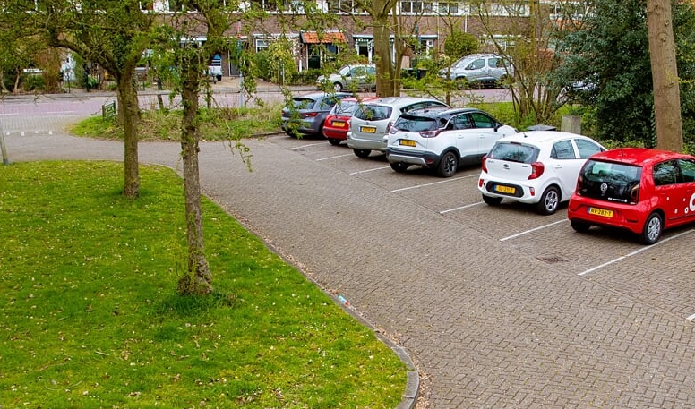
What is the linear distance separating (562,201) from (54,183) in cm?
1057

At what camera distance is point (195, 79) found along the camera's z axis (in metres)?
9.69

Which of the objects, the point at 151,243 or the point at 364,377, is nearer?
the point at 364,377

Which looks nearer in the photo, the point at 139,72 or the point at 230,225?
the point at 230,225

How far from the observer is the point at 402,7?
33876mm

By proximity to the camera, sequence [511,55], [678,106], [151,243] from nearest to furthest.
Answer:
[151,243]
[678,106]
[511,55]

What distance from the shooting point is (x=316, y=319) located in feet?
34.6

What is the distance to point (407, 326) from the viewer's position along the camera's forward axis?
10626 mm

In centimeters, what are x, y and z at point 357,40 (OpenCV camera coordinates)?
(51, -667, 3603)

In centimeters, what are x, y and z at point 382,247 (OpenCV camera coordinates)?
(62, 75, 1444)

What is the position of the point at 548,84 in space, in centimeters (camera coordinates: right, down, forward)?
(610, -356, 2588)

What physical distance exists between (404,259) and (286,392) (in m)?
5.59

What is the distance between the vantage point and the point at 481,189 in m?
17.1

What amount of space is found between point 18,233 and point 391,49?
19.8 m

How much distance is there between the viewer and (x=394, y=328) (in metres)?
10.6

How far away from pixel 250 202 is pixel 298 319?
25.6ft

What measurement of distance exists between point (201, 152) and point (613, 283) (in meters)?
16.0

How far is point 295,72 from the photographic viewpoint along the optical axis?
33.7 feet

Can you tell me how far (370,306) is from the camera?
1144 cm

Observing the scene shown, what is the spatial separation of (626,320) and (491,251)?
12.0ft

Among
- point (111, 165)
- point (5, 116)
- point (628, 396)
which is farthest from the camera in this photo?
point (5, 116)

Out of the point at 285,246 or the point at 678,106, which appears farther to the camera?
the point at 678,106

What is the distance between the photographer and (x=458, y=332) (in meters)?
10.3
